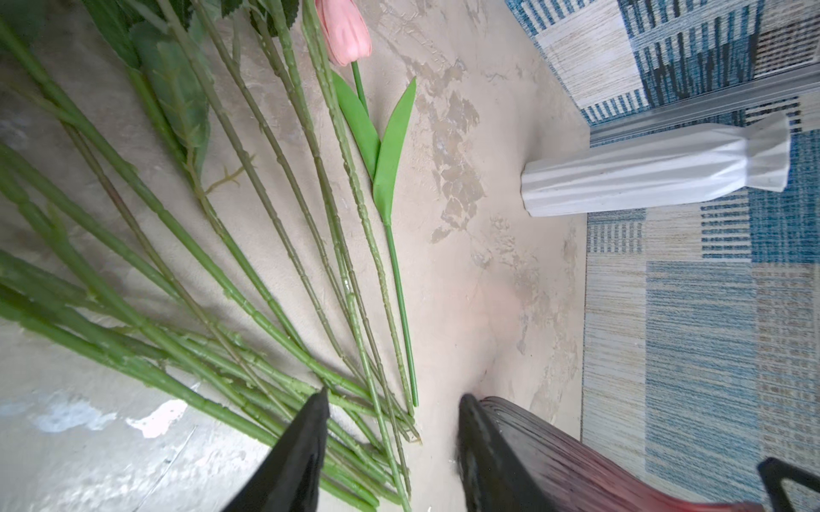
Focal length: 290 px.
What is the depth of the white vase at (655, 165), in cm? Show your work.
True span ≈ 7.9 cm
Opposite edges: (652, 134), (661, 205)
Span in the image = sqrt((661 - 652)^2 + (205 - 134)^2) = 72 px
Depth = focal length * true span / span in the image = 290 * 7.9 / 72 = 31.8 cm
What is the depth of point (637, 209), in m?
0.650
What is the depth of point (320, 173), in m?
0.182
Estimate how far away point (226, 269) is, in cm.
17.0
